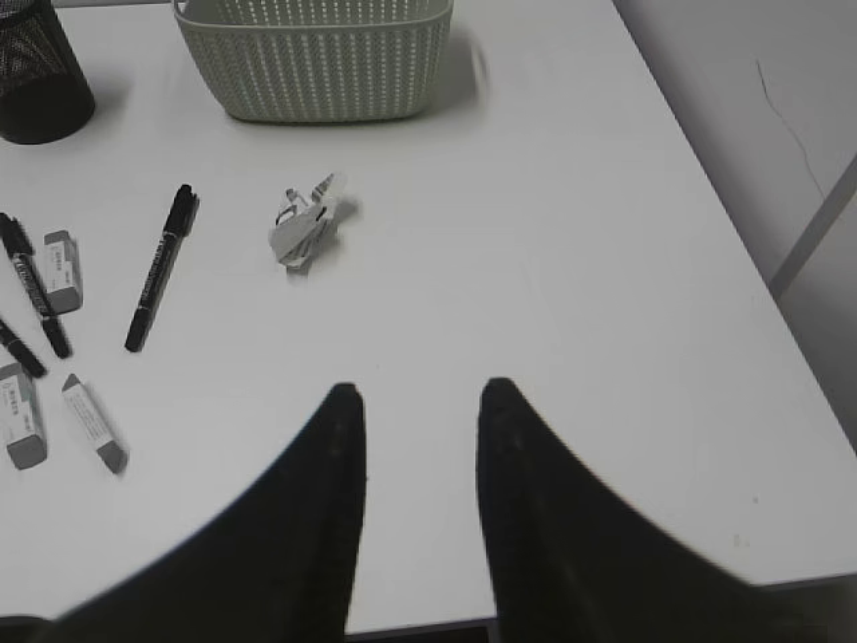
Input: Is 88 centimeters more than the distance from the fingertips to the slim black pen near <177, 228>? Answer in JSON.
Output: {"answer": true}
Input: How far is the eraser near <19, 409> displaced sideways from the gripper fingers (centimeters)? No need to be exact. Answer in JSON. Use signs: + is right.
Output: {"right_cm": -21}
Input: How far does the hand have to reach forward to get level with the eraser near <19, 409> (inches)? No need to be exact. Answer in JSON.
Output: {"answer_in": 8}
